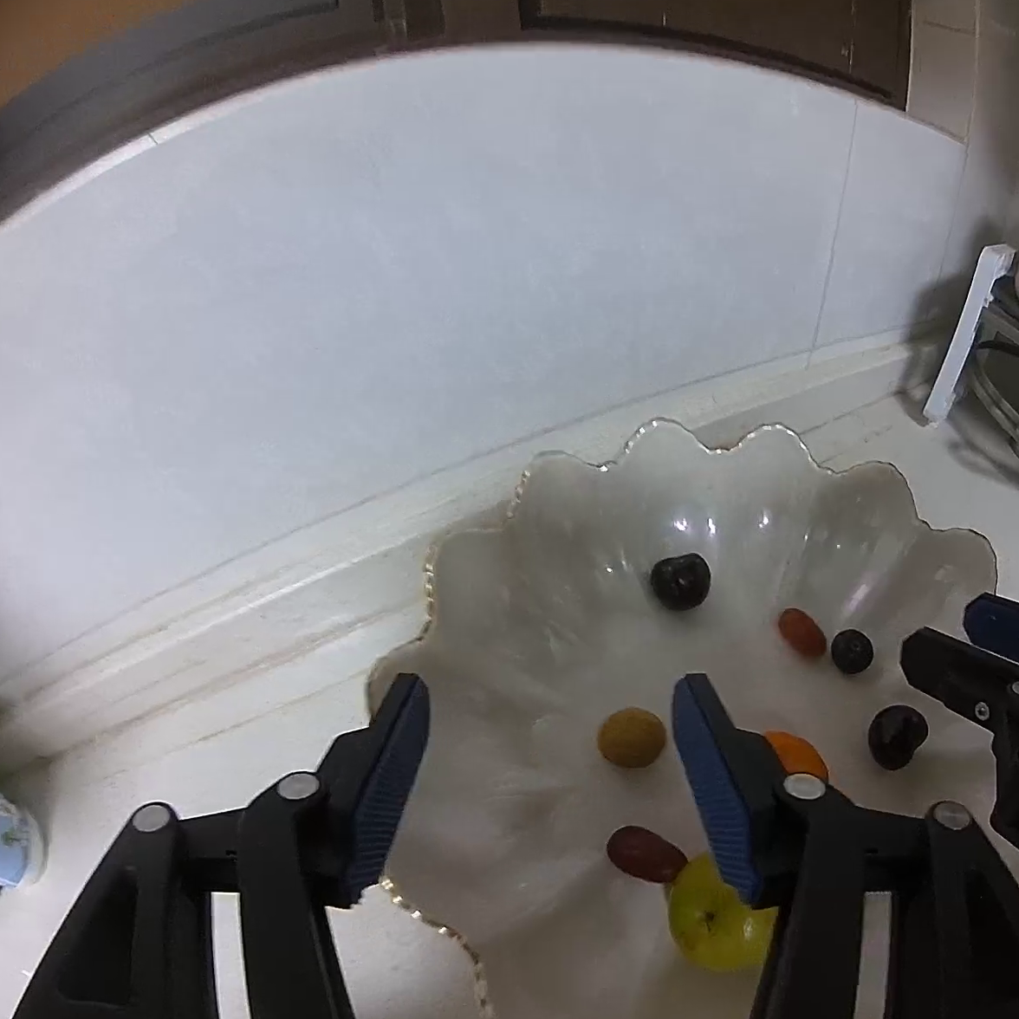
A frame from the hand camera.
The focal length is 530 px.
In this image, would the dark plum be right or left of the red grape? Right.
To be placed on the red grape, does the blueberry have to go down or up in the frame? Down.
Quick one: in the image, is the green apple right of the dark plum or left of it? Left.
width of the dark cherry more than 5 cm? No.
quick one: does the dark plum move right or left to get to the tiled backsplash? Left.
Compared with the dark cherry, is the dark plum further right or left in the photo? Right.
